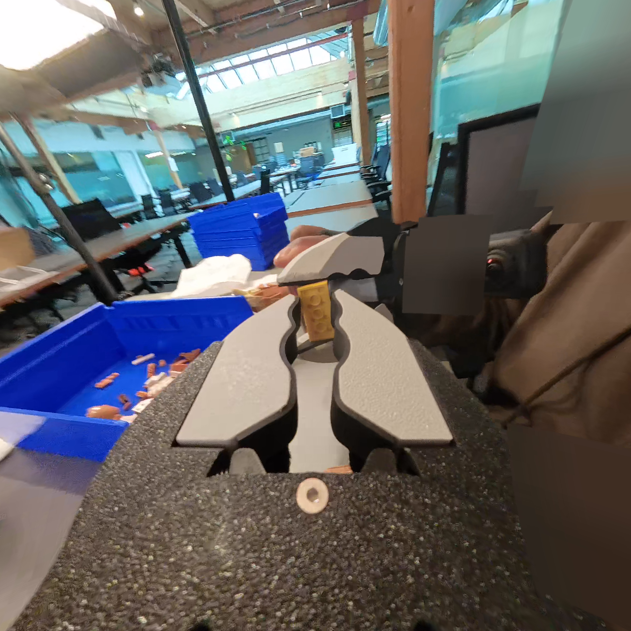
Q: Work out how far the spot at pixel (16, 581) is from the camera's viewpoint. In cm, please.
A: Around 21.8 centimetres.
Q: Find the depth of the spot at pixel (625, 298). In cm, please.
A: Around 20.5 centimetres.
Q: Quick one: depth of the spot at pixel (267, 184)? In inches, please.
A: Around 165.7 inches.
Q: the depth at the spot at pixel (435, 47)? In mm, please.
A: Around 4256 millimetres.
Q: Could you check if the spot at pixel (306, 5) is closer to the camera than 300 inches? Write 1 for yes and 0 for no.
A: 1
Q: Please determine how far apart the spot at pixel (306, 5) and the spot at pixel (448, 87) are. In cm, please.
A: Around 279.1 centimetres.
